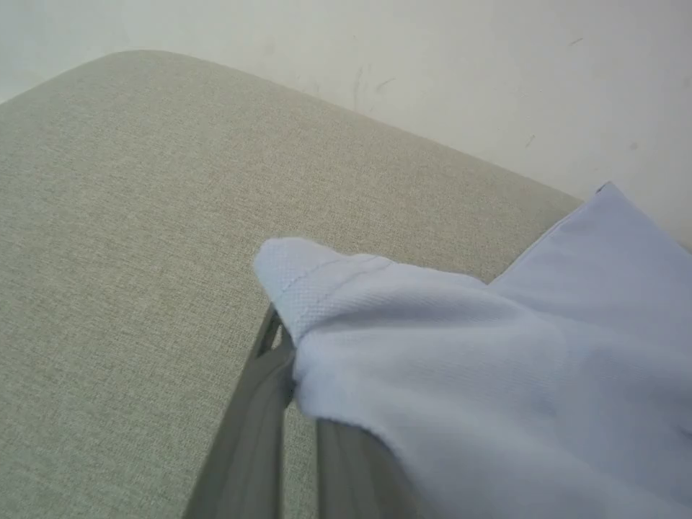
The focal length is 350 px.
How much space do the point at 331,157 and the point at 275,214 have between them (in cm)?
10.0

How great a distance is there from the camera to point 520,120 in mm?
524

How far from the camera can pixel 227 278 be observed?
20.0 cm

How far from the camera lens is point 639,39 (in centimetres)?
42.8

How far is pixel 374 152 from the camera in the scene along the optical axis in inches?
13.59

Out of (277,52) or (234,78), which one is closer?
(234,78)

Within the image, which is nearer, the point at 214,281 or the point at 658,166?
the point at 214,281

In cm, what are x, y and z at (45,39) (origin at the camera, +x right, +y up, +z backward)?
(-55.7, 41.1, -57.5)

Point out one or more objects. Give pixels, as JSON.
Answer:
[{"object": "short sleeve", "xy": [313, 289]}]

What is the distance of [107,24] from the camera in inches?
21.16

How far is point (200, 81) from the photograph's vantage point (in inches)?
14.33

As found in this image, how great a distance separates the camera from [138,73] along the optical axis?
34.5cm

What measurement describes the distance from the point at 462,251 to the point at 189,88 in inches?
12.18

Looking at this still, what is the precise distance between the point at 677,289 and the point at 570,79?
0.312 m

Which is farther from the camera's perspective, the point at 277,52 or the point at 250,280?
the point at 277,52

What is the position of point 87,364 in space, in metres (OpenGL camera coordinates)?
(-0.119, -0.049, -0.152)

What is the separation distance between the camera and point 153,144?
0.264m

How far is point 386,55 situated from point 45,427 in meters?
0.542
